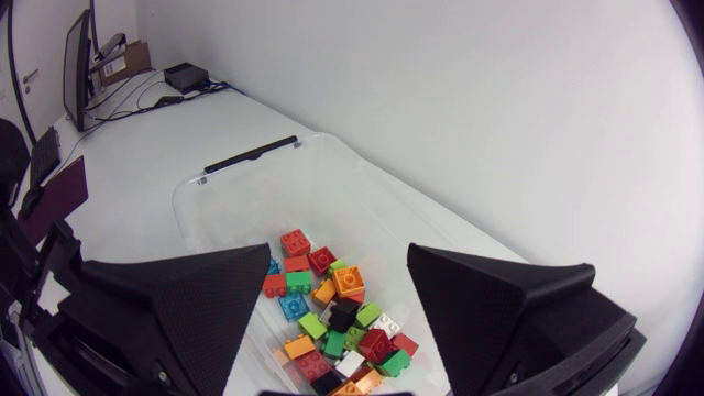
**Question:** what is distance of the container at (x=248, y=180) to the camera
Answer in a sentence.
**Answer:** From where the picture was taken, the container at (x=248, y=180) is about 25.0 cm away.

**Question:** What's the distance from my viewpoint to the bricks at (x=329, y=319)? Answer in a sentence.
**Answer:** From the lens, the bricks at (x=329, y=319) are about 25.5 cm away.

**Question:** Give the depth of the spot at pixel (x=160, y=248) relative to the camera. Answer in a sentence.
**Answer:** By my estimate, the spot at pixel (x=160, y=248) is 32.5 cm from the camera.

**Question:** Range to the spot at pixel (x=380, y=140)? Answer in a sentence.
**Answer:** In this image, the depth of the spot at pixel (x=380, y=140) is roughly 52.0 cm.

